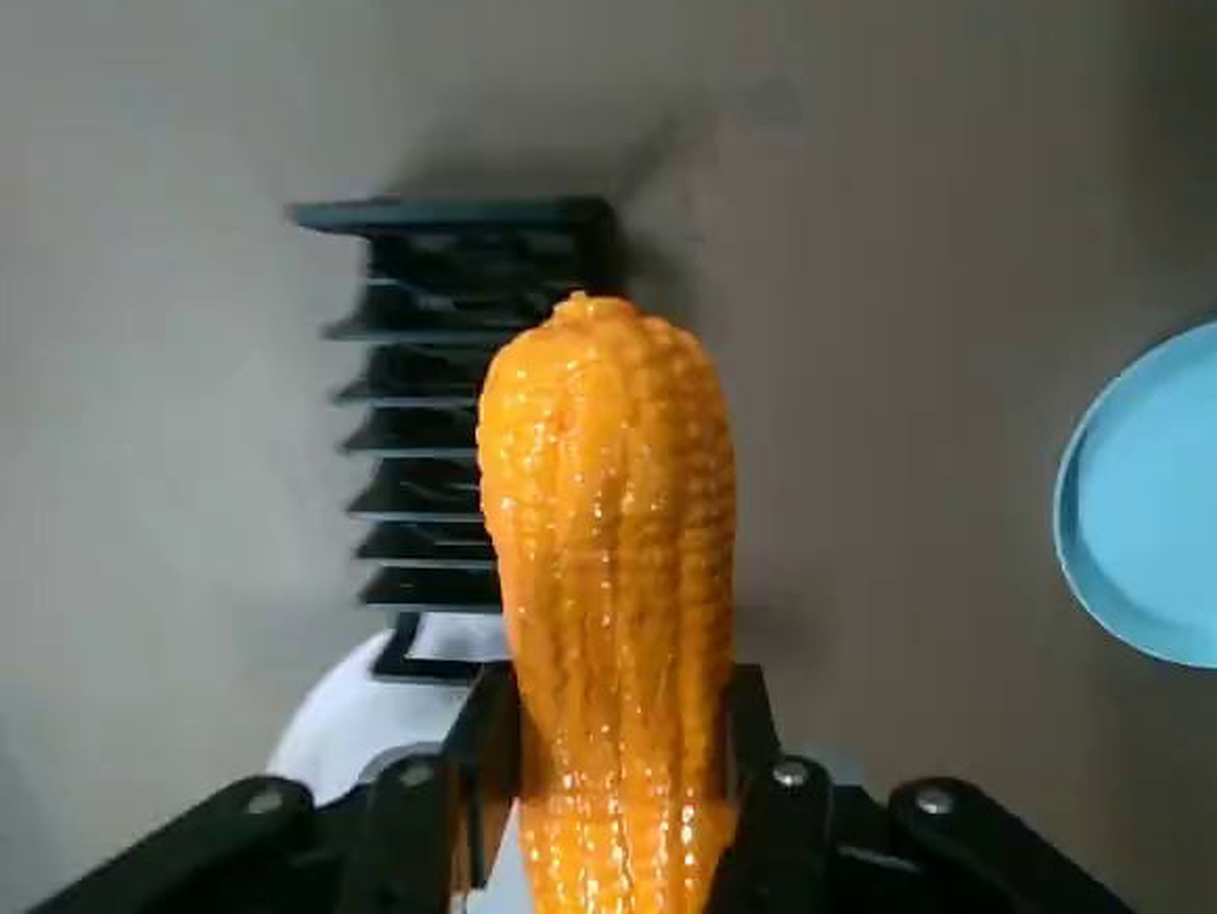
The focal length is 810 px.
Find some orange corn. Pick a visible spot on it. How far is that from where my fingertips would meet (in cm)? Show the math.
Where the fingertips would meet: pixel (626, 698), depth ≈ 15.6 cm
Orange corn: pixel (612, 518), depth ≈ 12.7 cm
Forward = object depth - fingertip depth = 12.7 - 15.6 = -2.9 cm
Right of the fingertips ≈ -0.1 cm
Down from the fingertips ≈ -3.8 cm
Total distance = sqrt(forward^2 + right^2 + down^2) = sqrt((-2.9)^2 + (-0.1)^2 + (-3.8)^2) = 4.8 cm
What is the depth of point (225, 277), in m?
0.421
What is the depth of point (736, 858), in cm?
8.3
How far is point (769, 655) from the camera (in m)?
0.454
